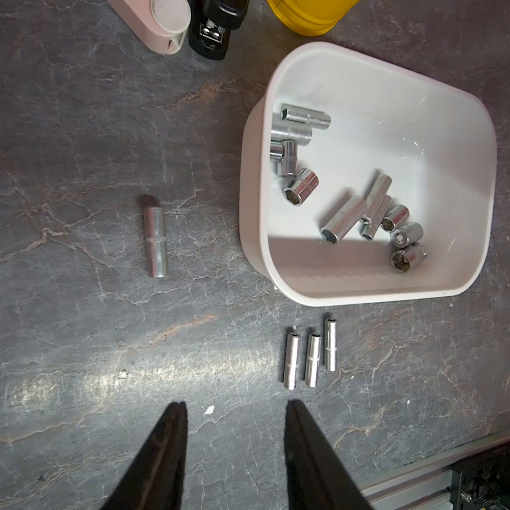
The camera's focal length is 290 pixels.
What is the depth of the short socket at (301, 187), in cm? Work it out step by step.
Actual size ≈ 3.1 cm
Endpoints: (289, 201), (314, 173)
Size in pixels = √((314 − 289)² + (201 − 173)²) = 38 px
Depth = focal length × actual size / size in pixels = 290 × 3.1 / 38 = 23.7 cm
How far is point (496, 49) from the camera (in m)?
0.36
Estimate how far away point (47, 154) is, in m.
0.19
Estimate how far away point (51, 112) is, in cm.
18.7
